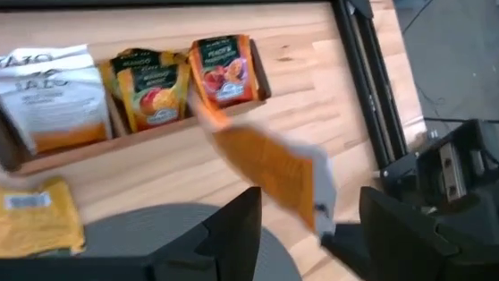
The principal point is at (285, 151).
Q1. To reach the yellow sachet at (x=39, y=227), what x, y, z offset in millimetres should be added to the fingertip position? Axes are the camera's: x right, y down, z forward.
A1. (-226, 48, 141)

